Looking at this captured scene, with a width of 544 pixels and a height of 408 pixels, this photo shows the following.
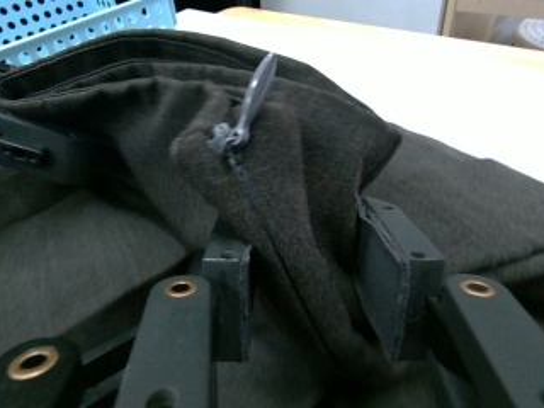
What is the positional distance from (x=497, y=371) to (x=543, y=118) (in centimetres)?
29.3

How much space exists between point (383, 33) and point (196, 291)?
0.50m

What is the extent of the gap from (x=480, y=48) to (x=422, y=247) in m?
0.43

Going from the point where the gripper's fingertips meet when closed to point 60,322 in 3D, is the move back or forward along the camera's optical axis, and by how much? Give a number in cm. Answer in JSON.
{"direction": "forward", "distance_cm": 2.7}

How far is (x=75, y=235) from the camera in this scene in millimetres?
179

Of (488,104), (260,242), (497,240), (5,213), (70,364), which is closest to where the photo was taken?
(70,364)

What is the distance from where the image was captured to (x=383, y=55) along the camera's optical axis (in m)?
0.38

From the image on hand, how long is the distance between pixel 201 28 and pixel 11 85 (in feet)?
1.35

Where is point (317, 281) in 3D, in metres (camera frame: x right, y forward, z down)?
(0.010, 0.082, 0.017)

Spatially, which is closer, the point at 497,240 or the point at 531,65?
the point at 497,240

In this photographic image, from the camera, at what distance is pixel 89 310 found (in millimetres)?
142

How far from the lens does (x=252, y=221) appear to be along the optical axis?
0.08m

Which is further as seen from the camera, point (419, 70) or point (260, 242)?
point (419, 70)

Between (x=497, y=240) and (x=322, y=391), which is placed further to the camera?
(x=497, y=240)

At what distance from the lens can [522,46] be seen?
60.68 inches

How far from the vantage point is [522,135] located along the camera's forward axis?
25.9cm

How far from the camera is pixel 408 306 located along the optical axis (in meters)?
0.07

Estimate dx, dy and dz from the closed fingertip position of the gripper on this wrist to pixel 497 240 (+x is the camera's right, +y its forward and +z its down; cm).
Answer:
(7.3, 2.1, 0.7)

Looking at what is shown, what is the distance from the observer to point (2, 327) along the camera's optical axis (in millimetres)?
147

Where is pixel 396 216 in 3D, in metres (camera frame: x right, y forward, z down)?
(0.031, 0.091, 0.003)

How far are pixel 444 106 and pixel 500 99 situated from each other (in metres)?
0.04

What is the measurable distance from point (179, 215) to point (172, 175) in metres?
0.01

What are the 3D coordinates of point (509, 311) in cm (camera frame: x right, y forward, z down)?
(3.8, 5.9, 1.7)

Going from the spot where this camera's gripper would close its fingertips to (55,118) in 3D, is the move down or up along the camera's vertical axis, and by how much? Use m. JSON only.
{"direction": "up", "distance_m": 0.040}

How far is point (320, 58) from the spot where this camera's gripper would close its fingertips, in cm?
32.8

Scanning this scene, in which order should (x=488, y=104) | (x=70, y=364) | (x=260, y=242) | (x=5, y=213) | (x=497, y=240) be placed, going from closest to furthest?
(x=70, y=364) < (x=260, y=242) < (x=497, y=240) < (x=5, y=213) < (x=488, y=104)

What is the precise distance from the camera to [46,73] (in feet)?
0.52
